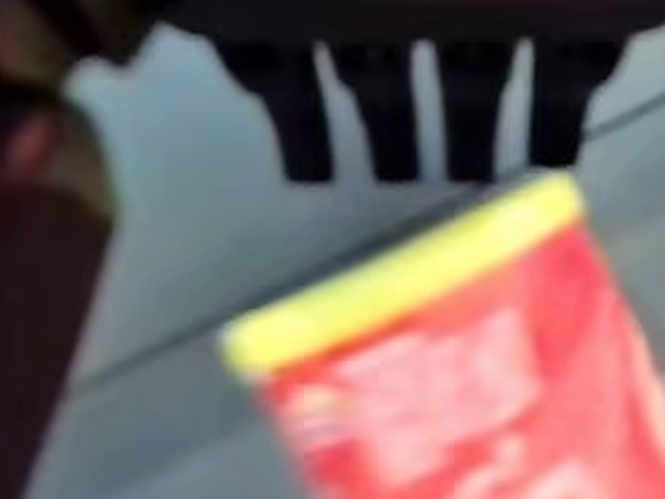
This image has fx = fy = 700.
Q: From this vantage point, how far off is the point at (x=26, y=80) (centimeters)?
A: 7.1 centimeters
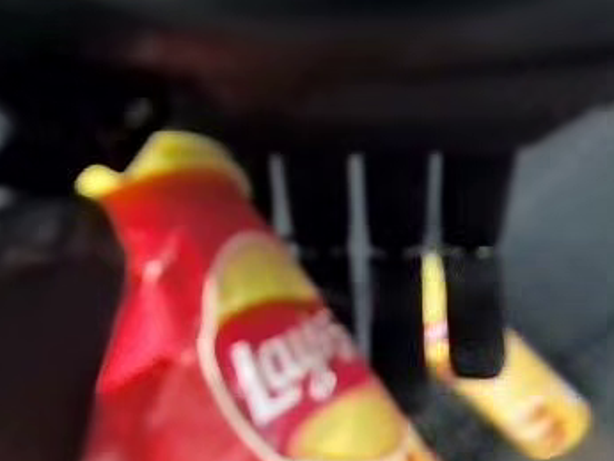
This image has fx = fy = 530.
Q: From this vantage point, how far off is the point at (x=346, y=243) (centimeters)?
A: 12.3 centimeters
